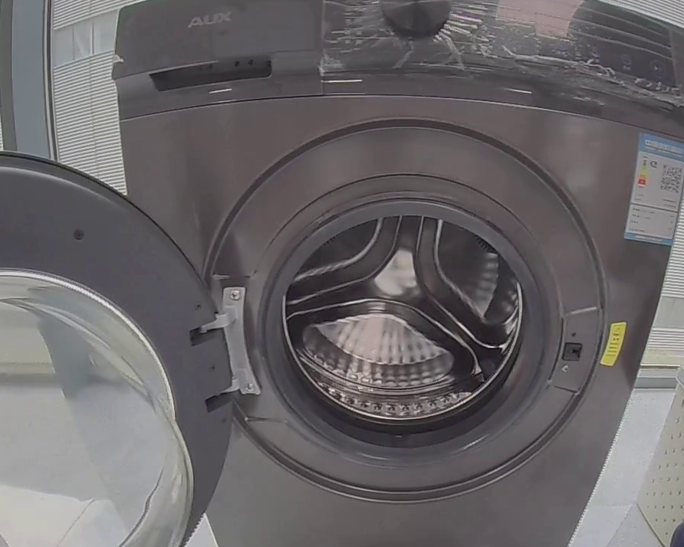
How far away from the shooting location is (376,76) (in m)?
0.353

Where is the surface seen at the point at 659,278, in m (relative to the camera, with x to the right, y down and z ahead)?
(0.349, -0.012, 0.368)

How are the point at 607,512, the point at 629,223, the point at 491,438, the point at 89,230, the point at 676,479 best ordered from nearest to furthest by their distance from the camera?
the point at 89,230, the point at 629,223, the point at 491,438, the point at 676,479, the point at 607,512

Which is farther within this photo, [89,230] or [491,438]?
[491,438]

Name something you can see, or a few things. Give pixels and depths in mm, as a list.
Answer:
- drum (402, 312): 709 mm

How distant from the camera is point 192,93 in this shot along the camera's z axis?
1.224 ft

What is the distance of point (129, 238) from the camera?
1.041ft

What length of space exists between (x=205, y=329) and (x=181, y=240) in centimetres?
9.9

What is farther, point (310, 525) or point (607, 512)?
point (607, 512)

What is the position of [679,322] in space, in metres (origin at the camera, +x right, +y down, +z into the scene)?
(1.244, 0.114, 1.179)

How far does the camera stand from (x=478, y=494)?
1.508 ft

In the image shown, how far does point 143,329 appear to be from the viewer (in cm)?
33.3

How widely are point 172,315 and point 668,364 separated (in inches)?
66.08

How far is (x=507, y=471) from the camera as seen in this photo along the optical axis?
44.8 centimetres

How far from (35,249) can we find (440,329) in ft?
2.061

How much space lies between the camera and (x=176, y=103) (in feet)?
1.235

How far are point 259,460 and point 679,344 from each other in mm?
1571

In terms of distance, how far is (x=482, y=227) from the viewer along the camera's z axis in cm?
38.0
